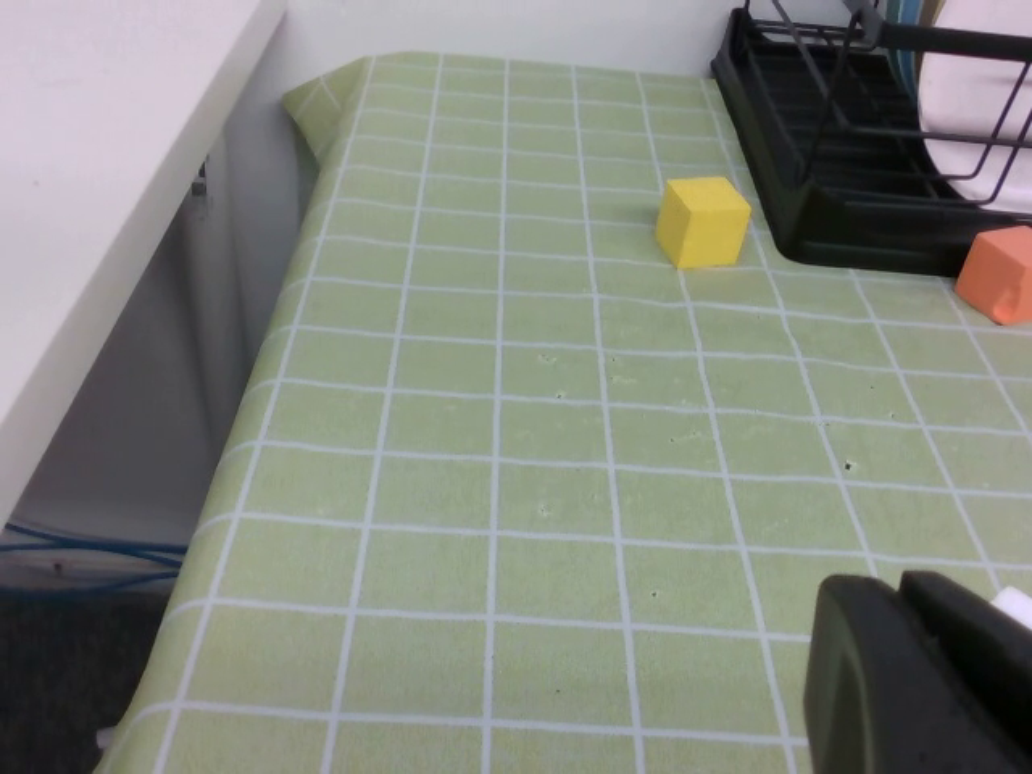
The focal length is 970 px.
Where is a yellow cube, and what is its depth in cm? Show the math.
Location: (703, 216)
Edge pixels: (658, 223), (747, 223)
Span in pixels = 747 - 658 = 89 px
Physical span ≈ 5.0 cm
Distance from the camera = focal length · physical span / span in pixels = 970 · 5.0 / 89 = 54.5 cm
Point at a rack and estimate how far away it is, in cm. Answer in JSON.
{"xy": [855, 194], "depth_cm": 54.2}
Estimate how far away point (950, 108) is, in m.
0.57
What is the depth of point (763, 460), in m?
0.42
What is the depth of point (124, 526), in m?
1.28
